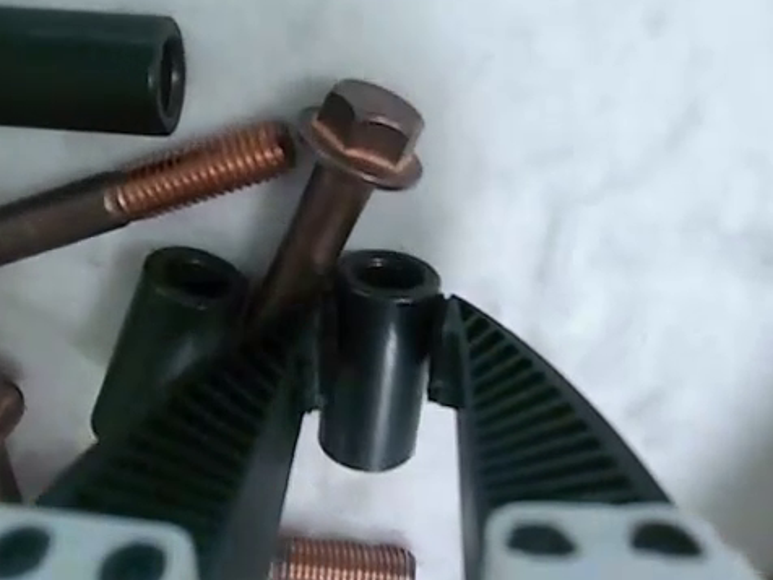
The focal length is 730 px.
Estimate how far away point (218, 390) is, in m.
0.10
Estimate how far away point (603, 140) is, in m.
0.12
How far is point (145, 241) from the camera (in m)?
0.12
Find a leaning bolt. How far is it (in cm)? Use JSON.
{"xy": [315, 223], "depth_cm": 11.5}
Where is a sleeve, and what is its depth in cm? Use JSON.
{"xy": [380, 377], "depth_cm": 11.7}
